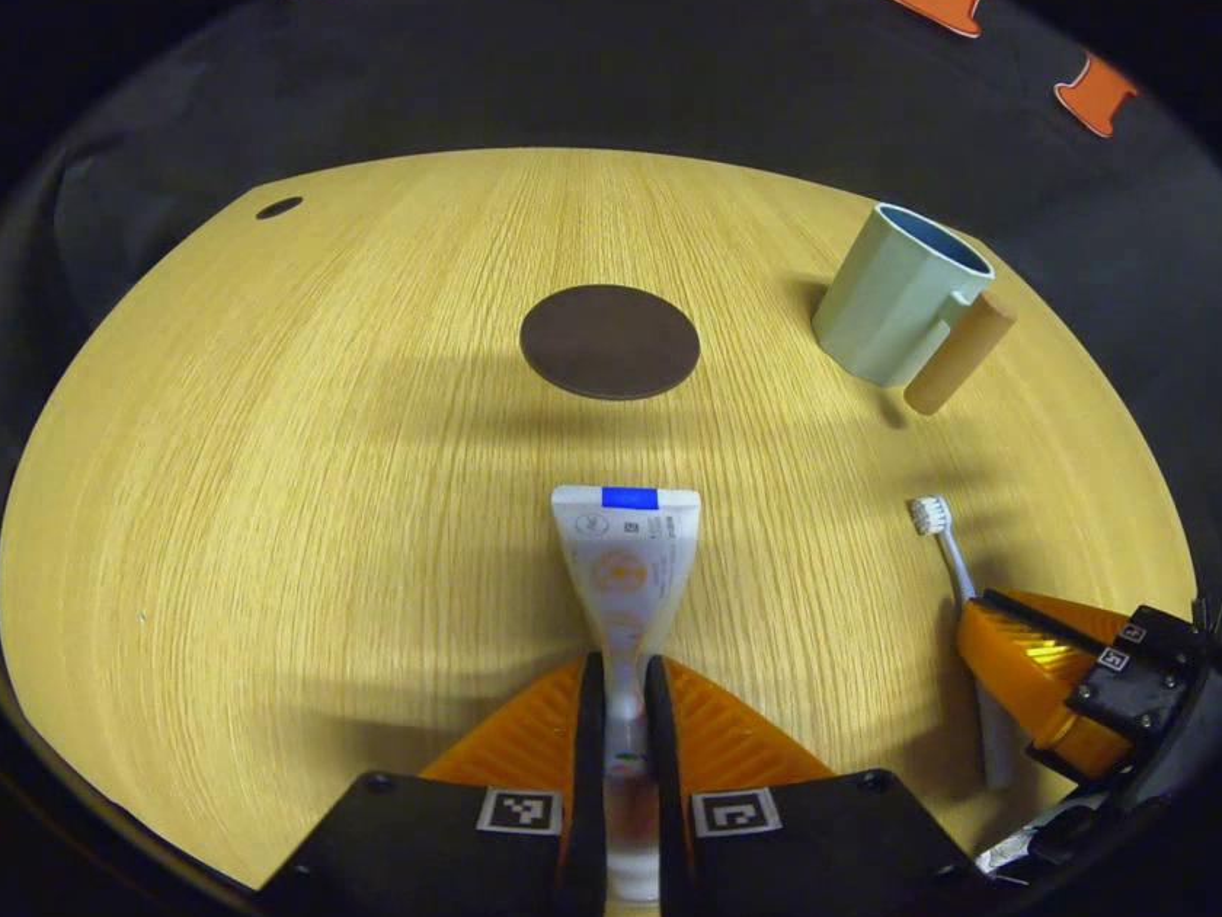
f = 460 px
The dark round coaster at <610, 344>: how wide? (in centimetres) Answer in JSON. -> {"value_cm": 9.7}
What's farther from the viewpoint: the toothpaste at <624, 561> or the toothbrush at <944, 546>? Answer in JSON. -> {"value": "toothbrush"}
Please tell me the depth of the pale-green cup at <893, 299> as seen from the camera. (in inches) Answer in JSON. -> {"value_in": 8.0}
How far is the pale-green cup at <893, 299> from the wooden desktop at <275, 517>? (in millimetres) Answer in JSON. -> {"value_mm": 327}
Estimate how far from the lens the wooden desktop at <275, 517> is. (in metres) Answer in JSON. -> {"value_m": 0.164}
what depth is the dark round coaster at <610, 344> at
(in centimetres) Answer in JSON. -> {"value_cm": 23.8}
